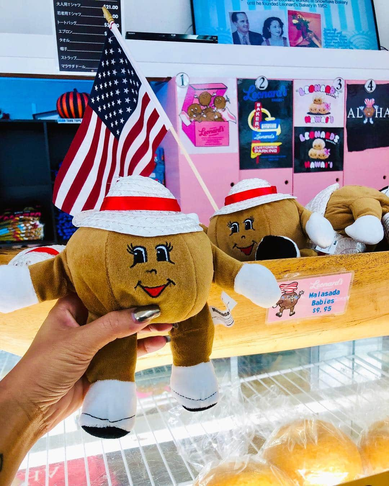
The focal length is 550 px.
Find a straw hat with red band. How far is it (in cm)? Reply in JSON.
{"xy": [139, 210], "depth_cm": 54.4}
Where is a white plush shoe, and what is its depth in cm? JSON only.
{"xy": [109, 409], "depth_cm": 52.2}
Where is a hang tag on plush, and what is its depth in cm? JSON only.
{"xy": [225, 313], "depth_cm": 64.1}
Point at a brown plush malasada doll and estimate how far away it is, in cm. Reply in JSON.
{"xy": [265, 223], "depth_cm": 72.7}
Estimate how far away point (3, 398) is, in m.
0.547
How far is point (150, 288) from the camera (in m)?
0.519
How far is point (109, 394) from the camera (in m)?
0.528
